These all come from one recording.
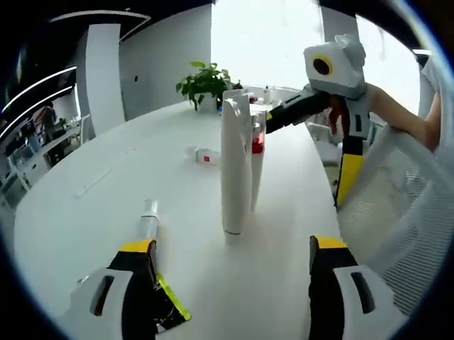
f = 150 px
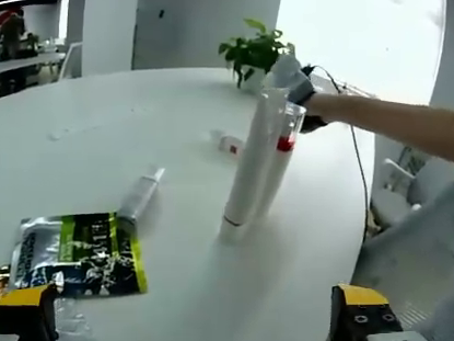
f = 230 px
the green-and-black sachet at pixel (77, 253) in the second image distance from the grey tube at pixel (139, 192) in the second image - 0.11 m
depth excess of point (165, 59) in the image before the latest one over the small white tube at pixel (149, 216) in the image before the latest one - 1.81 m
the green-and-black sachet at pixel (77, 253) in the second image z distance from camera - 0.21 m
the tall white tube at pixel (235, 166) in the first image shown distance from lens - 0.12 m
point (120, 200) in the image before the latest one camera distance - 0.25 m
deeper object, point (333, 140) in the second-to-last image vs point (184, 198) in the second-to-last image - point (333, 140) in the second-to-last image
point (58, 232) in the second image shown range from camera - 0.22 m
